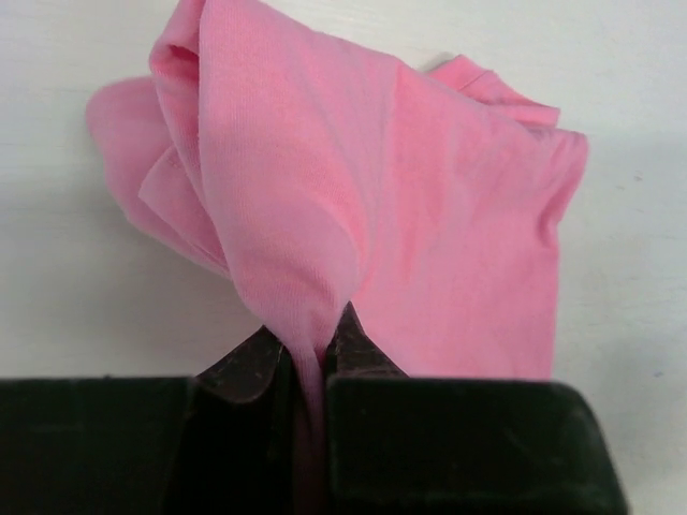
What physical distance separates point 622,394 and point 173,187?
32.6 centimetres

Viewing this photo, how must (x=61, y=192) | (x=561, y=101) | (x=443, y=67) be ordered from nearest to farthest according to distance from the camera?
(x=61, y=192)
(x=443, y=67)
(x=561, y=101)

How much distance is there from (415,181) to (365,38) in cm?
8.1

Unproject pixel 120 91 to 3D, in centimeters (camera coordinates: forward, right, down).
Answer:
(18.9, -9.7, -7.7)

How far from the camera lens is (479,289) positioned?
0.815 feet

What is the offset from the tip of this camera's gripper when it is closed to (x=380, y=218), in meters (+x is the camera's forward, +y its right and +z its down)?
(0.063, 0.028, -0.038)

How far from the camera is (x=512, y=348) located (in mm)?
261

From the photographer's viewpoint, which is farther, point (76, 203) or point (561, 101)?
point (561, 101)

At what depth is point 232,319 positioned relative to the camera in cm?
21.6

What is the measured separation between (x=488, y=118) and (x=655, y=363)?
229 millimetres

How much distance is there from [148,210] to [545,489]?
0.617ft

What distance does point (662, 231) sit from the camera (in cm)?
29.6

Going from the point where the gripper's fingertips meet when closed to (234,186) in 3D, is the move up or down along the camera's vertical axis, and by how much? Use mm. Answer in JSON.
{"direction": "up", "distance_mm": 38}

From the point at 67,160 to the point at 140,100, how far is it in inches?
1.68

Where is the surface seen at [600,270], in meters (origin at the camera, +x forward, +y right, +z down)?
(0.282, 0.179, 0.006)

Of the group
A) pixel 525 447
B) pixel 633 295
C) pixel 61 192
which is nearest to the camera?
pixel 525 447

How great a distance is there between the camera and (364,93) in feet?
0.643

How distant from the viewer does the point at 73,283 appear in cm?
19.3

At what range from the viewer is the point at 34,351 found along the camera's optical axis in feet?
0.628

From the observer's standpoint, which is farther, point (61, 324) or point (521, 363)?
point (521, 363)

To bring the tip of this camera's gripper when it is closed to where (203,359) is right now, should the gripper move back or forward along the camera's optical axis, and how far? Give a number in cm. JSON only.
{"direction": "forward", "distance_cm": 6.4}

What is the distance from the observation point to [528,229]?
25.5cm

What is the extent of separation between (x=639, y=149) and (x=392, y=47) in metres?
0.188

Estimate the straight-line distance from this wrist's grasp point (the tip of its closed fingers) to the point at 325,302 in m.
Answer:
0.036

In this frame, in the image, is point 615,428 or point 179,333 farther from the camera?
point 615,428

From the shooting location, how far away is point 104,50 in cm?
18.8

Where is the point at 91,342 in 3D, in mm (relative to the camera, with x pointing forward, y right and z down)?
(198, -116, 39)
